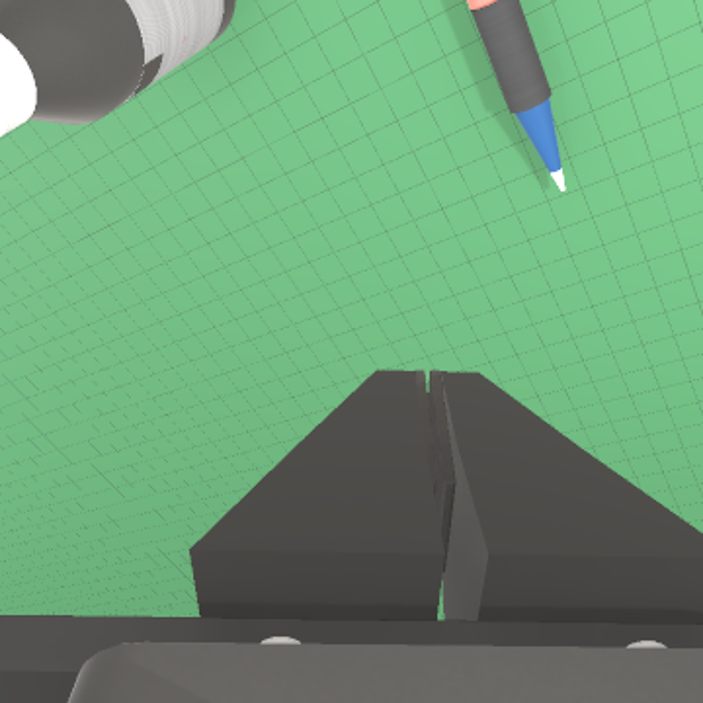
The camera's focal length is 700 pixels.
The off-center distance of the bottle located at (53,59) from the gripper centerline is 10.4 centimeters left.
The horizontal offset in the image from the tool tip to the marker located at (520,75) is 5.2 centimeters right.
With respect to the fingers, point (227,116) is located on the left.
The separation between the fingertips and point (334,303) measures 29.0 centimeters.
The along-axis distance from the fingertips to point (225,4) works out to 24.1 centimeters.
